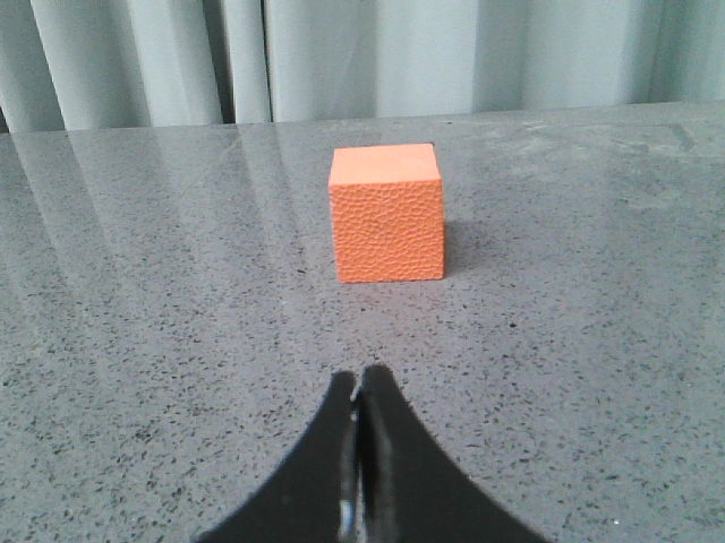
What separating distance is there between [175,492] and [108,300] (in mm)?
152

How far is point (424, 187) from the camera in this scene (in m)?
0.283

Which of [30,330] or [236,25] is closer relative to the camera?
[30,330]

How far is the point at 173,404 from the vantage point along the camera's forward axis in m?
0.235

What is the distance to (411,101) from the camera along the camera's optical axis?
63.7 centimetres

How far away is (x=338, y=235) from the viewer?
0.300 meters

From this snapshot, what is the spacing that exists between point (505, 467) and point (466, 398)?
0.035 m

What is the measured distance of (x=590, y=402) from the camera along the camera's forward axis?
0.220 m

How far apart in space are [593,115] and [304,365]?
18.37 inches

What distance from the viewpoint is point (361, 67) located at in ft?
2.057

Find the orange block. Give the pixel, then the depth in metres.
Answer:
(385, 226), 0.296 metres

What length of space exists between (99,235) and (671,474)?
36.5cm

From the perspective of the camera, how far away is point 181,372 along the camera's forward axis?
0.830 ft

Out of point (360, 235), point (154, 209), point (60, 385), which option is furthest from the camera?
point (154, 209)

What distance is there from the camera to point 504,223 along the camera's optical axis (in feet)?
1.209

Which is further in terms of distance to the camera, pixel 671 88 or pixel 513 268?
pixel 671 88

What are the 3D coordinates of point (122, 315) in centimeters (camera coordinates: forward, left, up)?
(30.0, 12.6, -3.0)

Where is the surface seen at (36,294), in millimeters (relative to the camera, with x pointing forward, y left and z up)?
(327, 187, -21)
